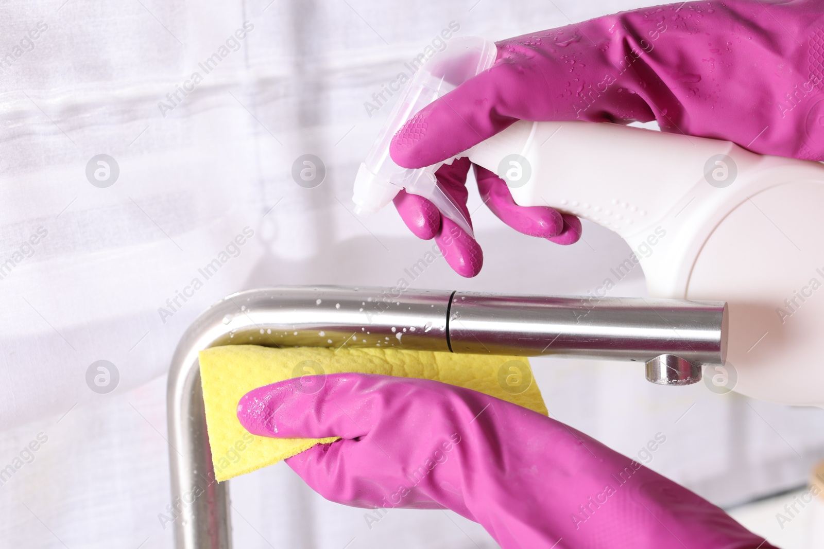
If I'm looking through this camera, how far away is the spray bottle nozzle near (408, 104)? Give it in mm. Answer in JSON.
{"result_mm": 382}
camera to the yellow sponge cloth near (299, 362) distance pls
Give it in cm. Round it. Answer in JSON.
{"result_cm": 38}
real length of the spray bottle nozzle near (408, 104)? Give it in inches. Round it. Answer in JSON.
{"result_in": 3}
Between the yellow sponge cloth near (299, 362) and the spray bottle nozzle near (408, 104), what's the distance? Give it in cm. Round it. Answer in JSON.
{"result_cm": 12}
